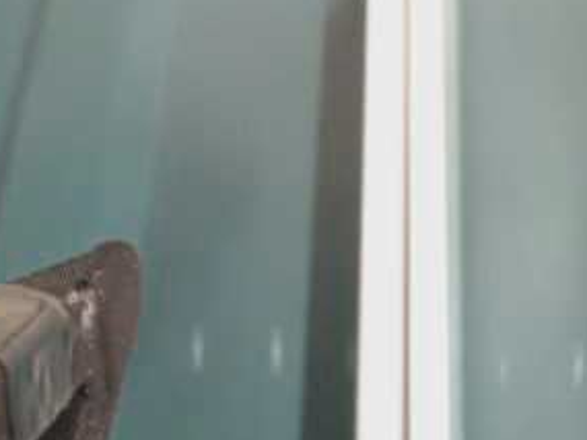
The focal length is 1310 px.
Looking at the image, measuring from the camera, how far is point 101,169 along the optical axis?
0.526m

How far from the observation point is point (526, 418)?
1.549ft

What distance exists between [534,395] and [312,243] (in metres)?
0.103

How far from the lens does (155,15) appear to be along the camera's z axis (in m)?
0.566

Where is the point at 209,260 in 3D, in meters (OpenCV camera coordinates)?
(-0.032, 0.015, 0.506)

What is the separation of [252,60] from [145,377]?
0.148 m

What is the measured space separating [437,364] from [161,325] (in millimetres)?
104

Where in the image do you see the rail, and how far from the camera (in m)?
(404, 241), 0.486 m

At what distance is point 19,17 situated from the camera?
0.570 metres

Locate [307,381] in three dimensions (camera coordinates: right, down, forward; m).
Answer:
(0.005, 0.059, 0.479)

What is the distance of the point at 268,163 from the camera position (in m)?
0.528

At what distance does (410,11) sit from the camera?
545mm

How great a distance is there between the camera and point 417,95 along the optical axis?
0.518m

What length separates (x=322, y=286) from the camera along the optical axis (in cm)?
49.9

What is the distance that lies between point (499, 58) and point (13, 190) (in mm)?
208
